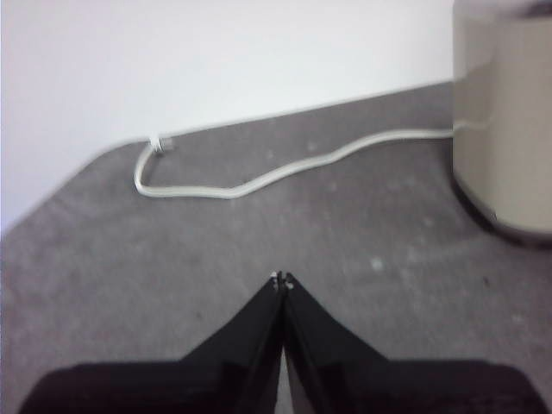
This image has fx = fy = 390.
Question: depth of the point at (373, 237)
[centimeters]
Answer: Approximately 35.7 cm.

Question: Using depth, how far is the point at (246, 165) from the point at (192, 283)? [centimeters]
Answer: Approximately 25.5 cm.

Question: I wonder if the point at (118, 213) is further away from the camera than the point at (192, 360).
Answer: Yes.

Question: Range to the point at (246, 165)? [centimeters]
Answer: Approximately 57.5 cm.

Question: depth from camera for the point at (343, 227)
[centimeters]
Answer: Approximately 38.3 cm.

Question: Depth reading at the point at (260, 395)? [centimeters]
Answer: Approximately 8.8 cm.

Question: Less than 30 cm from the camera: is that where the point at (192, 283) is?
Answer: No.

